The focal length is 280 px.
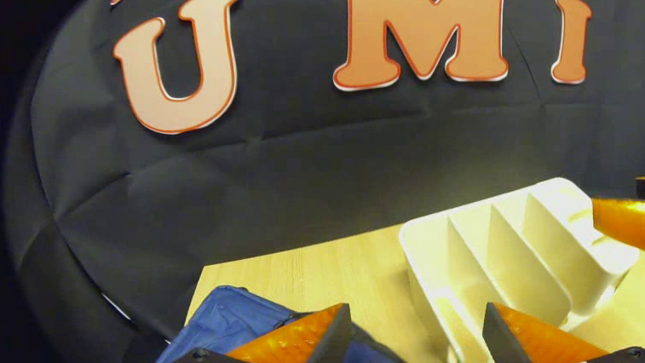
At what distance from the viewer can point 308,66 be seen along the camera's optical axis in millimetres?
440

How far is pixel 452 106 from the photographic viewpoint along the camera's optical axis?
0.49 m

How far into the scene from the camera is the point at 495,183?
0.61 m

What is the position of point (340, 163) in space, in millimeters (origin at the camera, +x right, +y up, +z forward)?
(36, 43, 561)

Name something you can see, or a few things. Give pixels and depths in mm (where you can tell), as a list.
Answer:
- light wooden table (342, 269): 571 mm
- white bookshelf (512, 252)

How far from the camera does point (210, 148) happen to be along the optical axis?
0.53 m

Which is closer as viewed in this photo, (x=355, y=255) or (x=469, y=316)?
(x=469, y=316)

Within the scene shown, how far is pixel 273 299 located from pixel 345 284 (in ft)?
0.55

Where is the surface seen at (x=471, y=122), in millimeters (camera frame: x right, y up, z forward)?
(315, 154, 516)

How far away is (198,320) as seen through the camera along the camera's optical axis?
390 mm

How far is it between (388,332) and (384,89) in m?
0.49

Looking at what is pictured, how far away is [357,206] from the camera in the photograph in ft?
2.06

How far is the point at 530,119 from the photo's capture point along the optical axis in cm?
51.2

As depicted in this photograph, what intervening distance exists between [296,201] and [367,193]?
0.16 m

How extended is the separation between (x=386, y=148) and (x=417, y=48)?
23.9 centimetres

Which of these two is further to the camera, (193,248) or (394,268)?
(193,248)

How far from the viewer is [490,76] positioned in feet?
1.47

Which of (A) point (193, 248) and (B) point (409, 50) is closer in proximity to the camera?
(B) point (409, 50)
